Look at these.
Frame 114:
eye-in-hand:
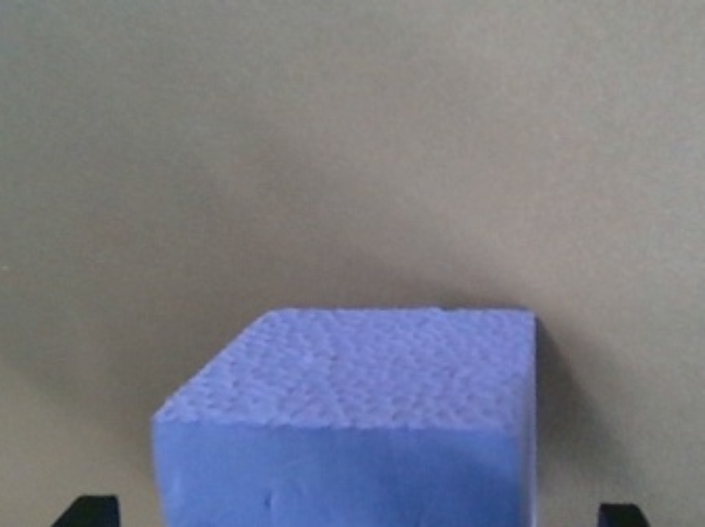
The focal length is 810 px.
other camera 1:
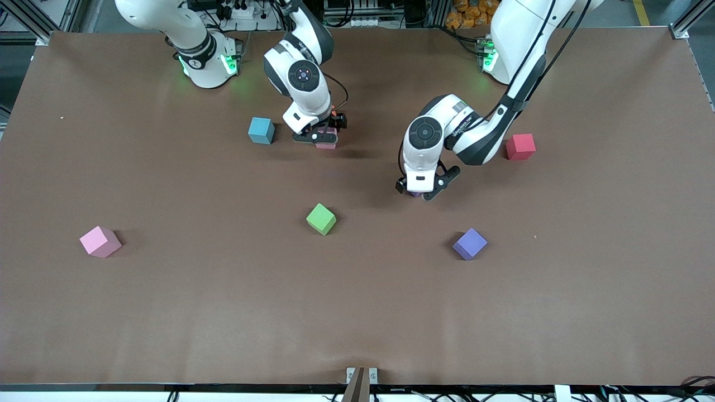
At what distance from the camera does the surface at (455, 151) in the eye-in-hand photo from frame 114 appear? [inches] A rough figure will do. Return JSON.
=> {"estimate_in": 6}
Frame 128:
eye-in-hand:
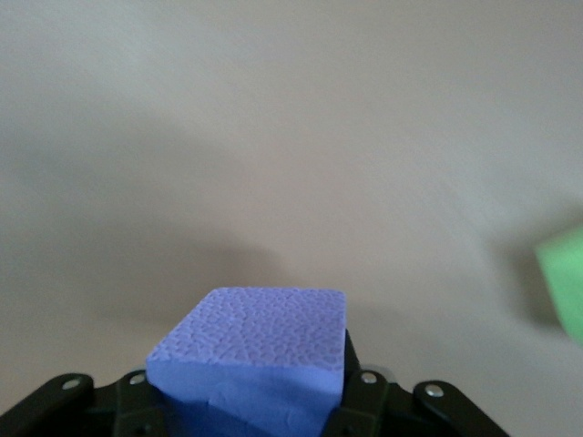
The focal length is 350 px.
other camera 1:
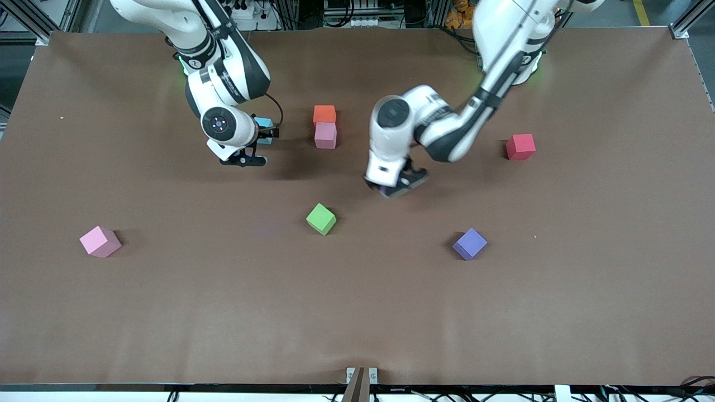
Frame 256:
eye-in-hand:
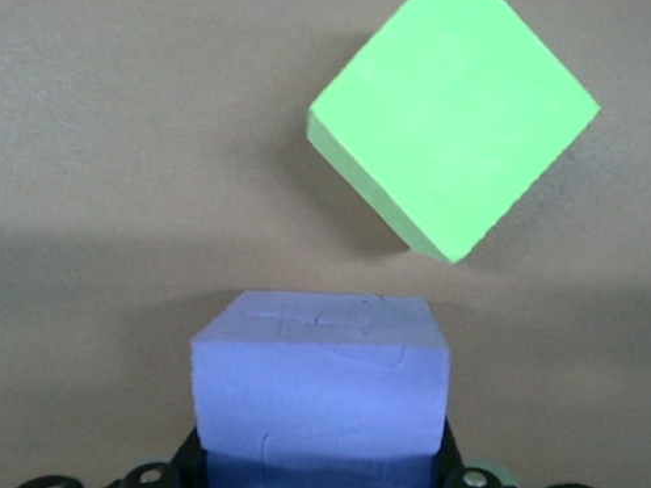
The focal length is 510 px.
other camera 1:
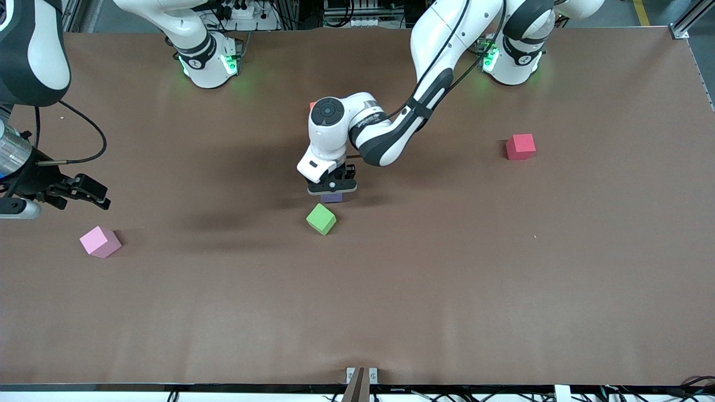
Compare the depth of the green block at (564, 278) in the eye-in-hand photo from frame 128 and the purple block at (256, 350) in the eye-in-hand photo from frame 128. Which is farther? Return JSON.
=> {"estimate": "green block"}
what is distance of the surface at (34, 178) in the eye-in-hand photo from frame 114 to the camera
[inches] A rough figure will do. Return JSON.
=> {"estimate_in": 7}
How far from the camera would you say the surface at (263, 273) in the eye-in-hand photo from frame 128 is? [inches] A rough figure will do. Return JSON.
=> {"estimate_in": 9}
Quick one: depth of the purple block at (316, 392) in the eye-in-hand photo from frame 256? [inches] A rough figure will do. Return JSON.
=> {"estimate_in": 5}
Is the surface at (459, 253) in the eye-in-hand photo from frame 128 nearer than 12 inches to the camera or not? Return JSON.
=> {"estimate": true}
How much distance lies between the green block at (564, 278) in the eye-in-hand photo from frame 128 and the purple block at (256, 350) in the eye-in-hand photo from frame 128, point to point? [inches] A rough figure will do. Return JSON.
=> {"estimate_in": 8}
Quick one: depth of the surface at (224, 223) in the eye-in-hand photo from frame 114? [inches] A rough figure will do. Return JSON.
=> {"estimate_in": 7}
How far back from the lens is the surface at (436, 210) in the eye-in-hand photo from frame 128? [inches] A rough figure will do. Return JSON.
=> {"estimate_in": 9}
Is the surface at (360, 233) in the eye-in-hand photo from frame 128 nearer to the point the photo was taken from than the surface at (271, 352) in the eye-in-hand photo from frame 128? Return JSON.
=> {"estimate": false}
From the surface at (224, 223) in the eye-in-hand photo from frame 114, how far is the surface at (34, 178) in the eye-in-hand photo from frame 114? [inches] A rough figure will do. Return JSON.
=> {"estimate_in": 2}
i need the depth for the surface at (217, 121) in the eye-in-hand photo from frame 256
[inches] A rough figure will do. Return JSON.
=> {"estimate_in": 8}
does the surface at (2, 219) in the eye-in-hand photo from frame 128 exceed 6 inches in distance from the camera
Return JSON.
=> {"estimate": true}
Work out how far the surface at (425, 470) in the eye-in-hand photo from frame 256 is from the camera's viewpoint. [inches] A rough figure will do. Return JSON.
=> {"estimate_in": 5}
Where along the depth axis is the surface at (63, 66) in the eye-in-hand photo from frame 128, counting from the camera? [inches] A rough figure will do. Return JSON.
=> {"estimate_in": 8}
